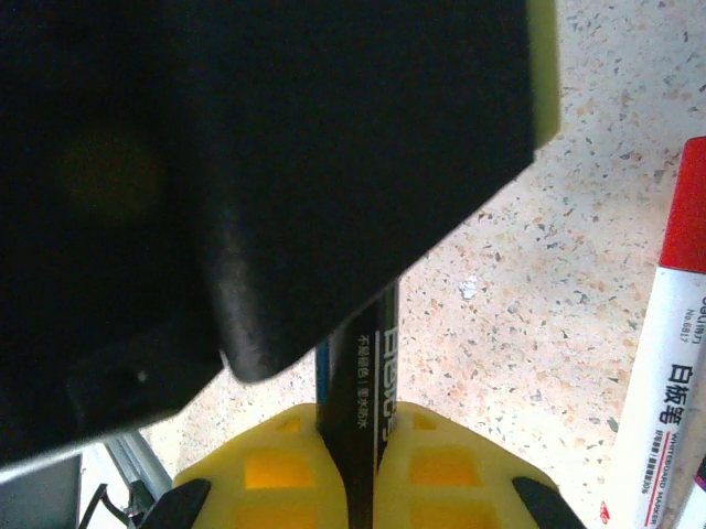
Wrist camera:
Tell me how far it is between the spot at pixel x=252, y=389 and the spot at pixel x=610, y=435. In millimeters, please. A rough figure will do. 231
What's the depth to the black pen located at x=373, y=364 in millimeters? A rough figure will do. 73
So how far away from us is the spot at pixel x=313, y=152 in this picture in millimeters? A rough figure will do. 34
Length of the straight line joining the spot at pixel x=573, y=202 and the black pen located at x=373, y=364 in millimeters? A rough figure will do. 121
